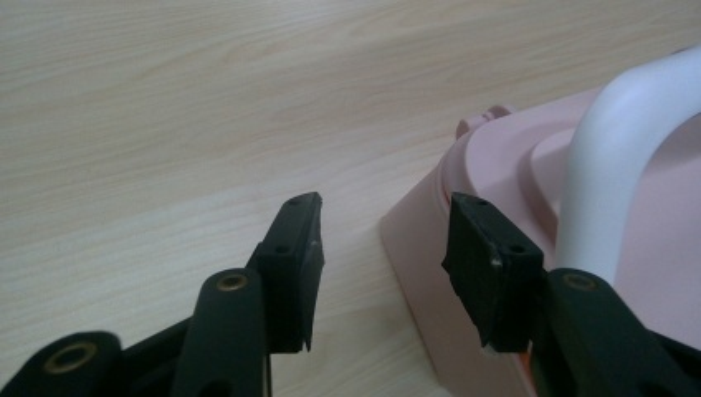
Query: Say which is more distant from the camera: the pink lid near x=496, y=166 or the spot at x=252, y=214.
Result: The spot at x=252, y=214
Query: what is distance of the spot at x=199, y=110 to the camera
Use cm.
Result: 27.9 cm
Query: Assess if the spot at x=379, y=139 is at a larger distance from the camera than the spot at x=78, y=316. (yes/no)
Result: Yes
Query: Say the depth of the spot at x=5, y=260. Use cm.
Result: 23.1 cm
